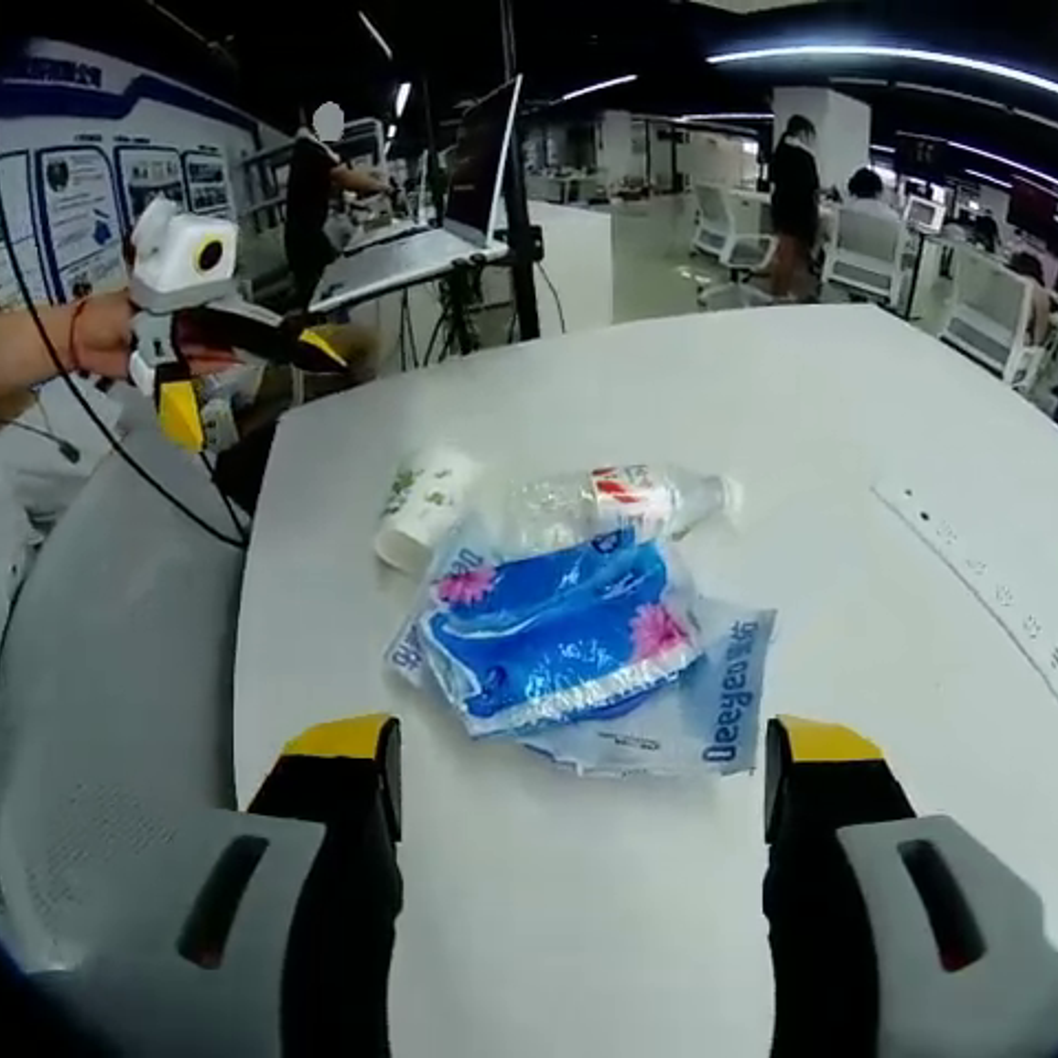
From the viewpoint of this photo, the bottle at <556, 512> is 31 centimetres away.
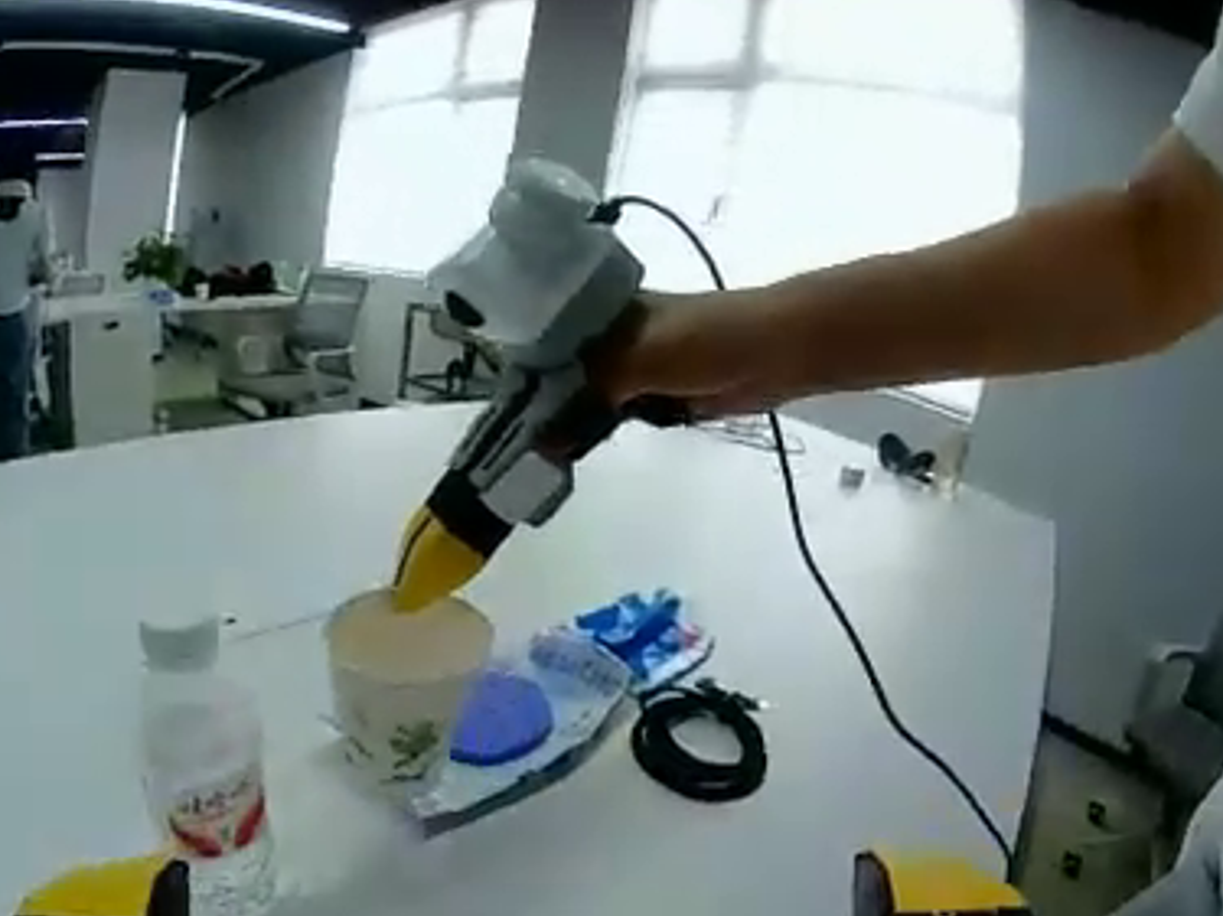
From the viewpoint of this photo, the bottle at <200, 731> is 24 centimetres away.
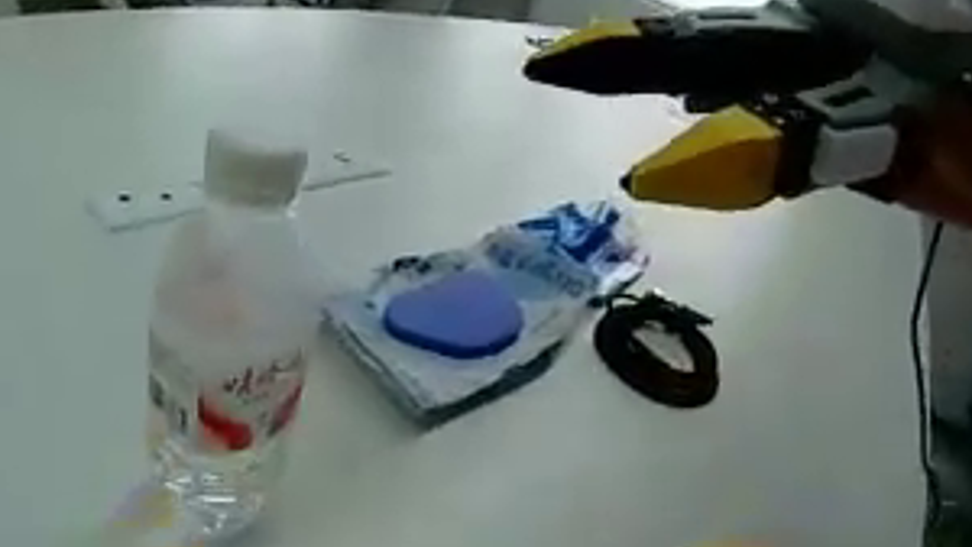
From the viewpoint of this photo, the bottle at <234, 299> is 21 centimetres away.
